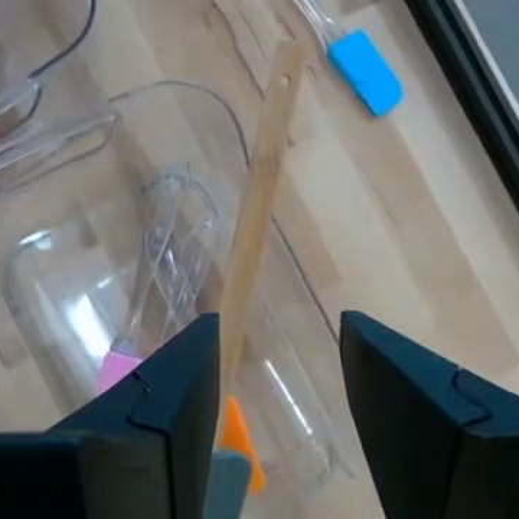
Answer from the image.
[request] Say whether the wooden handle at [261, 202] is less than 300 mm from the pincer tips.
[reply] yes
